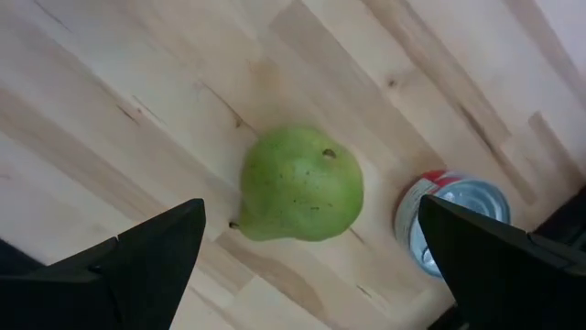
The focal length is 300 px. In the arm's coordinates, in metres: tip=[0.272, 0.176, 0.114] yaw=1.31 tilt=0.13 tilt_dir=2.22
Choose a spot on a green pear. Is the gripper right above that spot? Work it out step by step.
Green pear: pixel (300, 186)
Where the gripper would land: (299, 166)
Gap right in the image ~ 0.000 m
Gap up in the image ~ -0.010 m
Image right, in the arm's axes = (cos(yaw), sin(yaw)) = (cos(1.31), sin(1.31)) = (0.258, 0.966)
Image up, in the arm's axes = (-sin(yaw), cos(yaw)) = (-0.966, 0.258)
Move = gap right * image right + gap up * image up = 0.000 * (0.258, 0.966) + (-0.010) * (-0.966, 0.258) = (0.010, -0.003) m
New position = tip + move = (0.272, 0.176) + (0.010, -0.003) = (0.282, 0.173) m
Distance to move = sqrt(0.010**2 + (-0.003)**2) = 0.010 m
Lined up (within 0.02 m)? 0.010 < 0.02, so yes
